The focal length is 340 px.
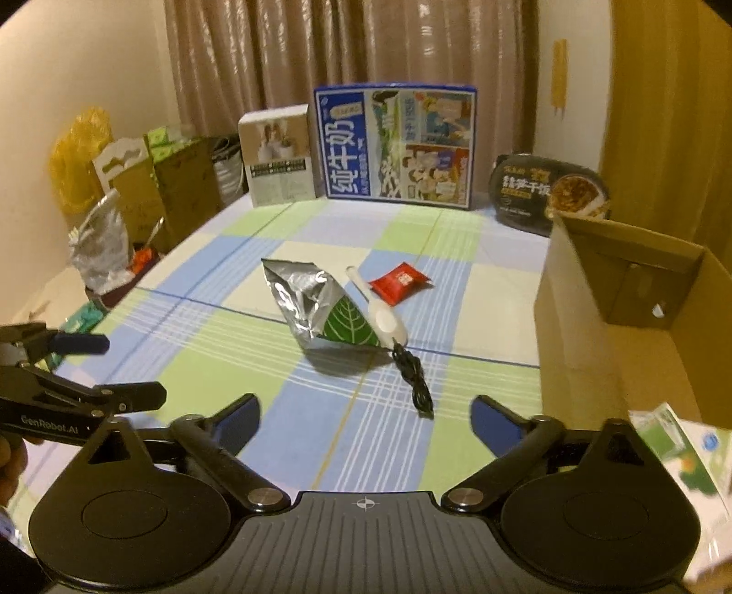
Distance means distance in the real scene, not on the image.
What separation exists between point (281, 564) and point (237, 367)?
1.041 ft

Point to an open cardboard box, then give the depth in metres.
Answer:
(641,297), 0.298 metres

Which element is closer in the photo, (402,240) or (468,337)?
(468,337)

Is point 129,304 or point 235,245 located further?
point 235,245

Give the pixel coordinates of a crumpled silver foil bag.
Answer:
(316, 306)

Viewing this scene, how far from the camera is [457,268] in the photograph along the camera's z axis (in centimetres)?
44.0

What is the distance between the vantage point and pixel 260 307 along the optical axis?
407mm

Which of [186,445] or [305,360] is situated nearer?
[186,445]

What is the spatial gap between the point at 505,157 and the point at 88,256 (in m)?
1.230

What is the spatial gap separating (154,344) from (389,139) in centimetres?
47.7

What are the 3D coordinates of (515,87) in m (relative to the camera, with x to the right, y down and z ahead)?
(0.598, -0.893, 1.023)

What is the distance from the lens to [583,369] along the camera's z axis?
0.590 ft

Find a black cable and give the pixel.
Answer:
(414, 379)

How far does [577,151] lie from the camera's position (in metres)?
0.643

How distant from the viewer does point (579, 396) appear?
0.179 m

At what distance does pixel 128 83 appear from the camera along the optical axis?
3.879ft

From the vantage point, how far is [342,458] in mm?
254

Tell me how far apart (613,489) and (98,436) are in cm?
11.8

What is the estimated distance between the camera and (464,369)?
1.033 ft

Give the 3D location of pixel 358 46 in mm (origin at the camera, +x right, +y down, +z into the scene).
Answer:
(-18, -1122, 1109)

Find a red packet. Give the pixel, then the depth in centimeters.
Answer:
(400, 282), 39.3 centimeters
